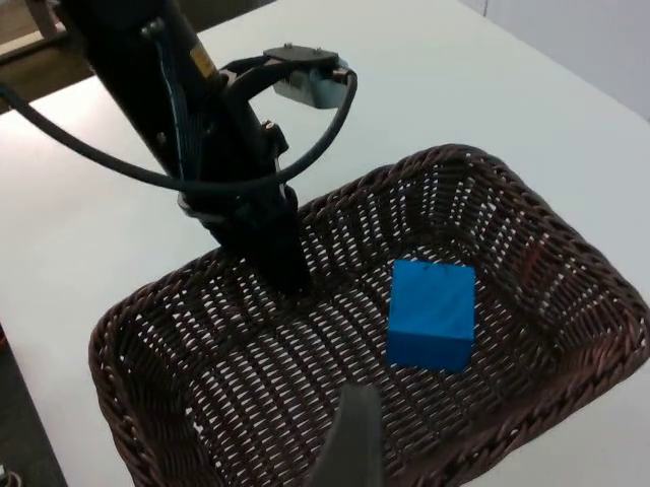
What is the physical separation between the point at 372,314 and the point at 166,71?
29.1cm

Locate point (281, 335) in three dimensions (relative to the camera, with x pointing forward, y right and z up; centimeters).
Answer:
(52.4, -3.6, -6.3)

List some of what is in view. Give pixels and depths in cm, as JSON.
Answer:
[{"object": "basket", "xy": [153, 407], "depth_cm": 43.5}, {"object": "blue block", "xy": [434, 314], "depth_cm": 44.6}]

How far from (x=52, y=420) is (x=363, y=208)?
31.0cm

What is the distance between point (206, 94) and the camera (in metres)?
0.33

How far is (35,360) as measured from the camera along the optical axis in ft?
1.80

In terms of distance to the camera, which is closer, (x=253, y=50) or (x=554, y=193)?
(x=554, y=193)

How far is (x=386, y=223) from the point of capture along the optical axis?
0.54 m

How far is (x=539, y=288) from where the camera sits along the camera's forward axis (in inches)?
19.00

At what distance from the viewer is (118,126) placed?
73.9cm

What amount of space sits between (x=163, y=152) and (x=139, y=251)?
30.3cm

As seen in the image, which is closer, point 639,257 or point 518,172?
point 639,257

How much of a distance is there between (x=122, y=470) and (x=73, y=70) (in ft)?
6.56

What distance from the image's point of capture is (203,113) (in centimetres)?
33.0

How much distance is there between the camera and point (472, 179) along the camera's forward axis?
0.52 meters

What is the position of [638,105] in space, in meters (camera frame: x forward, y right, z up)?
(0.713, 0.359, 0.179)

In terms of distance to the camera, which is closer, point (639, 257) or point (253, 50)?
point (639, 257)

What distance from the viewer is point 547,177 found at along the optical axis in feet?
2.18
